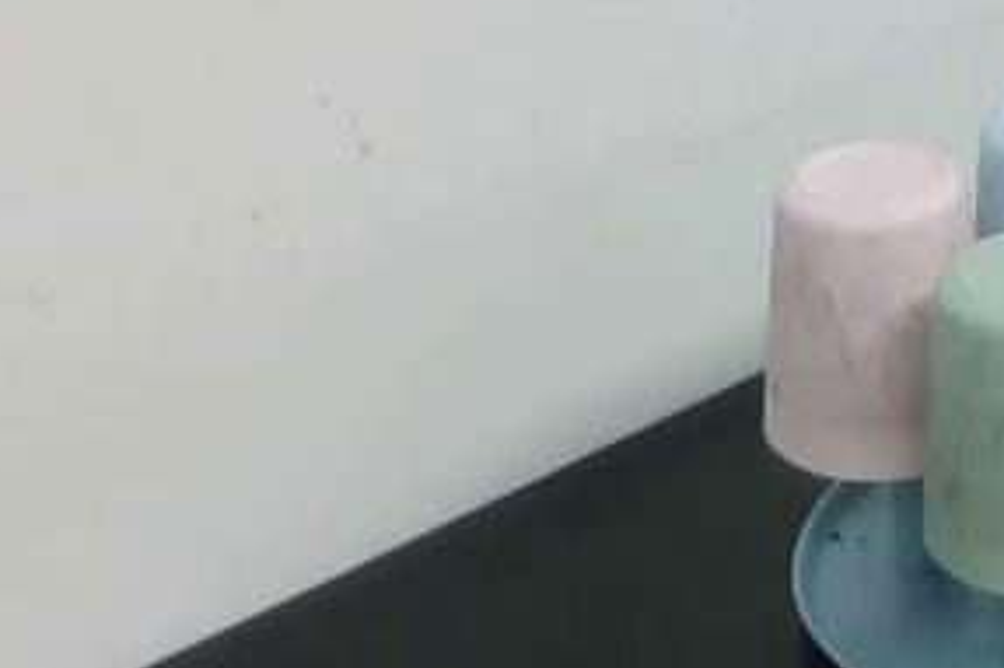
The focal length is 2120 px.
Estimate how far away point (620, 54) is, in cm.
75.0
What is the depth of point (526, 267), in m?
0.766
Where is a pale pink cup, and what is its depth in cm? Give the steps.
Position in the image: (876, 215)
Edges: (855, 481), (878, 142)
Apparent size = √((878 − 855)² + (481 − 142)²) = 340 px
Physical size ≈ 10.7 cm
Depth = focal length × physical size / apparent size = 2120 × 10.7 / 340 = 66.7 cm
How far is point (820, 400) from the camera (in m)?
0.678
